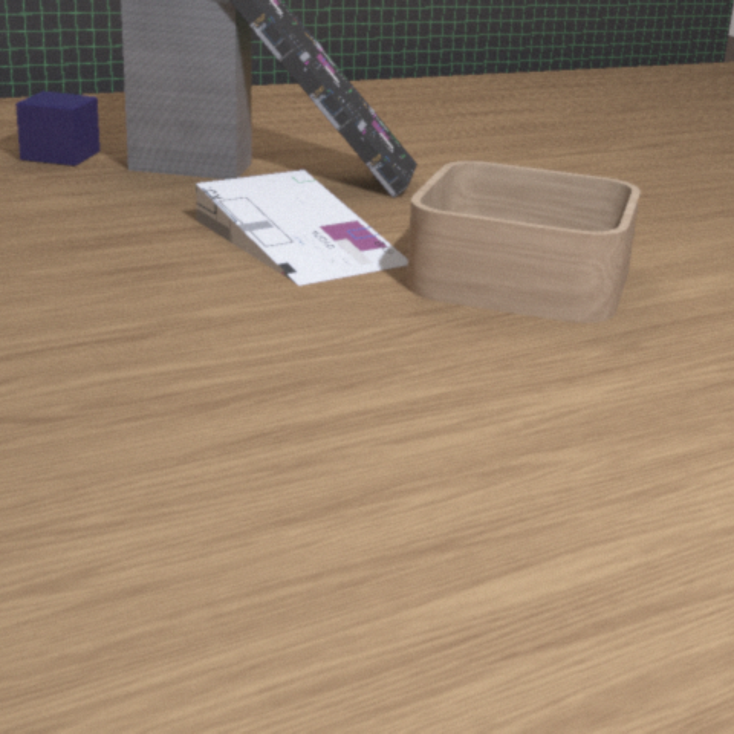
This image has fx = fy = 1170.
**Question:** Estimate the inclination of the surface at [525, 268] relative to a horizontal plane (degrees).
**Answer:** 90°

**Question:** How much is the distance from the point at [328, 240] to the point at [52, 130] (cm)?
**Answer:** 25.8 cm

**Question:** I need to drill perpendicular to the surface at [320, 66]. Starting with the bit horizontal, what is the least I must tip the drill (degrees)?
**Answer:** 43°

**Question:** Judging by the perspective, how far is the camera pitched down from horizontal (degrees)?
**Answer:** 25°

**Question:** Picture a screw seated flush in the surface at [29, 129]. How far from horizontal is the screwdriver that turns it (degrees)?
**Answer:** 0°

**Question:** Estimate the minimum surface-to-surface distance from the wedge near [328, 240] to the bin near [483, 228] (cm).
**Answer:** 0.5 cm

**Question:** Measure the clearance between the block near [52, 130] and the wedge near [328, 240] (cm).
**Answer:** 14.8 cm

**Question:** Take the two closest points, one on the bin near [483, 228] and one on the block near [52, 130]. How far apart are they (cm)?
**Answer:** 28.6 cm

